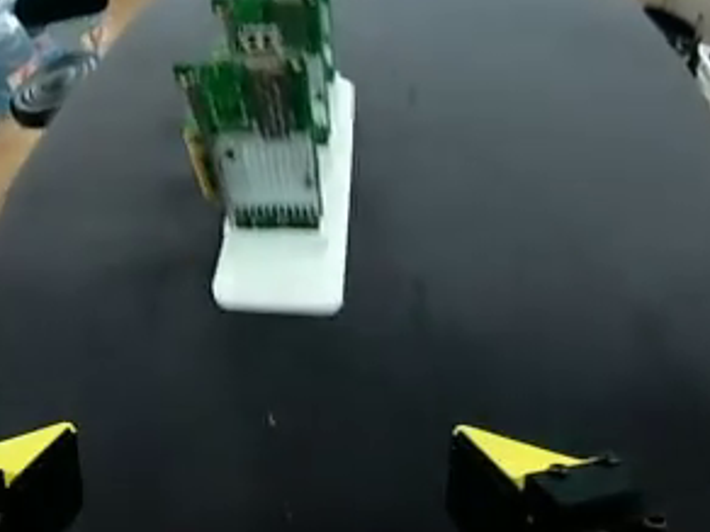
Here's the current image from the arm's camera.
Prompt: distance camera the spot at x=412, y=117
No need to be exact.
Response: About 41 cm.

Prompt: distance camera the spot at x=168, y=419
No need to be exact.
Response: About 27 cm.

Prompt: distance camera the spot at x=25, y=343
No need to be exact.
Response: About 29 cm.

Prompt: distance camera the spot at x=565, y=59
No need to be exact.
Response: About 47 cm.

Prompt: distance camera the spot at x=71, y=183
No need to be exact.
Response: About 38 cm.

